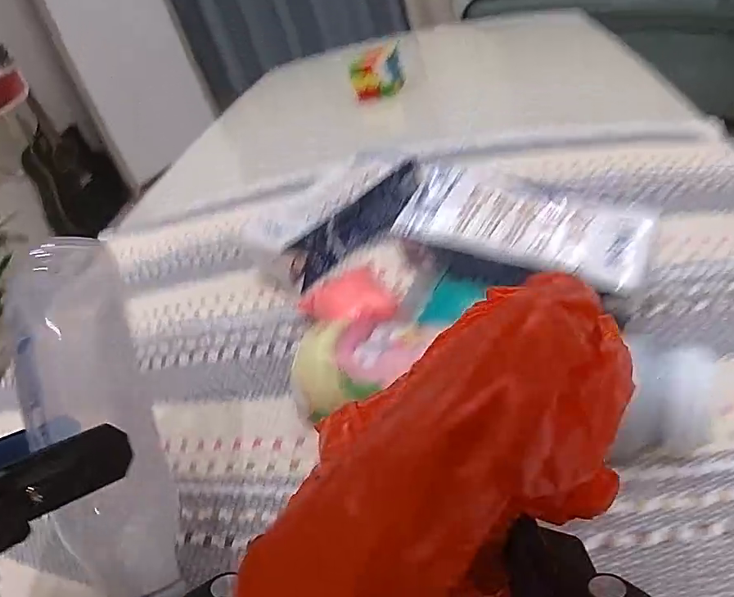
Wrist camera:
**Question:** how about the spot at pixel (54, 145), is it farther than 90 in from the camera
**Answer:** No.

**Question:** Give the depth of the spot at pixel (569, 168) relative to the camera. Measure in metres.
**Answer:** 0.372 m from the camera.

